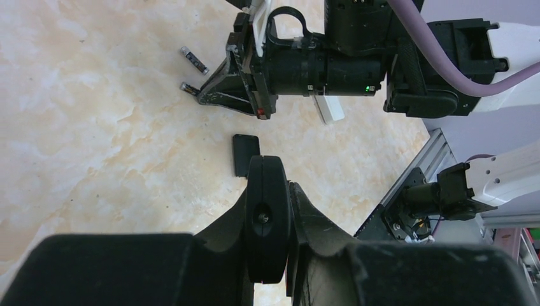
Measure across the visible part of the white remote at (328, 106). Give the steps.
Physical size ≈ 3.9 cm
Edge pixels: (319, 110), (340, 102)
Apparent size = √((340 − 319)² + (110 − 102)²) = 22 px
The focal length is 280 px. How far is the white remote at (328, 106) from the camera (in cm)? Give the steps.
Depth = focal length × physical size ÷ apparent size = 280 × 3.9 ÷ 22 = 49.6 cm
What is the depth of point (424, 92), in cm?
23.2
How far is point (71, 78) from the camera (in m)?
0.27
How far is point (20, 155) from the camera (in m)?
0.24
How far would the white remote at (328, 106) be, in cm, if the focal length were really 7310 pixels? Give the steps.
Depth = focal length × physical size ÷ apparent size = 7310 × 3.9 ÷ 22 = 1295.9 cm
